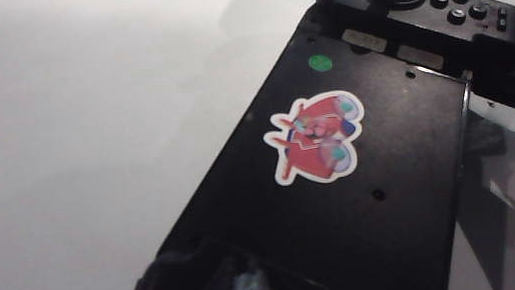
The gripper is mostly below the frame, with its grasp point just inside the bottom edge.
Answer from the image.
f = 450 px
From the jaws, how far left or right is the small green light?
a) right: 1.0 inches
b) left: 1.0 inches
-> a) right: 1.0 inches
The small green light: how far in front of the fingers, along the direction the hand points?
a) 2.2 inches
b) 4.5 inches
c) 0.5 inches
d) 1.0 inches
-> b) 4.5 inches
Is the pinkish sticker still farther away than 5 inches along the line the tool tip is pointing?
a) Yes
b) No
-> b) No
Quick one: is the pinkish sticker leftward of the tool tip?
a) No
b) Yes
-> a) No
